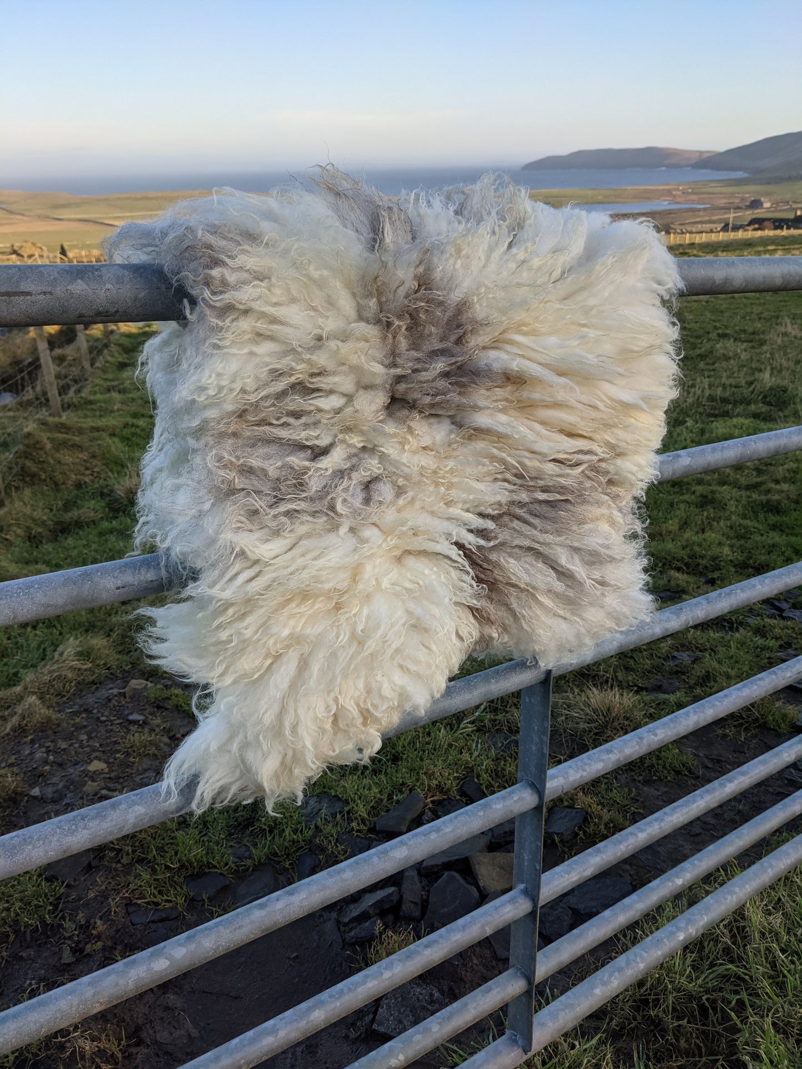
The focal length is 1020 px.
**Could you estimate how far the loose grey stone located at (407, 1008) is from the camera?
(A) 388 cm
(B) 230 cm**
B

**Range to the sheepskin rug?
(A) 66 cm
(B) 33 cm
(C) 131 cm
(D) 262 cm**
C

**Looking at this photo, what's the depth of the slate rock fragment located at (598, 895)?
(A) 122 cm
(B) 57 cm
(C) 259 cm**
C

